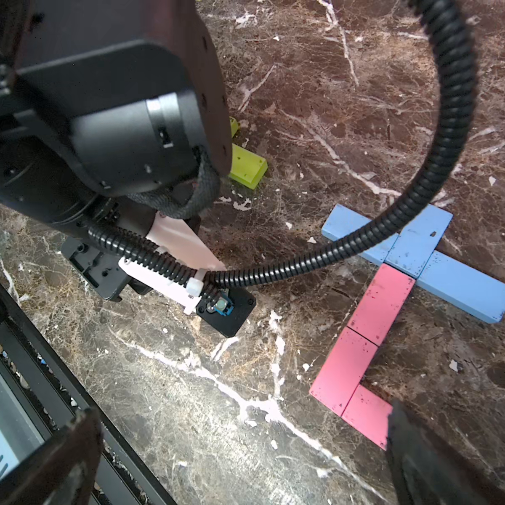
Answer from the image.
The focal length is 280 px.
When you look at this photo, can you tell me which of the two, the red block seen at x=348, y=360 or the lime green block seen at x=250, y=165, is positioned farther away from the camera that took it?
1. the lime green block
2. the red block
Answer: 1
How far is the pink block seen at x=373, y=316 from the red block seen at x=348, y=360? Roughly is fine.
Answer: 4 cm
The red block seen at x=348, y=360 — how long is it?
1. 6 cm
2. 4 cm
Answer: 1
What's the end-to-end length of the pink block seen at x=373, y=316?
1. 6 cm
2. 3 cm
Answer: 1
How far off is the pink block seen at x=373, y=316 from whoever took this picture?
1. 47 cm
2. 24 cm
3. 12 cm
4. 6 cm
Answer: 2
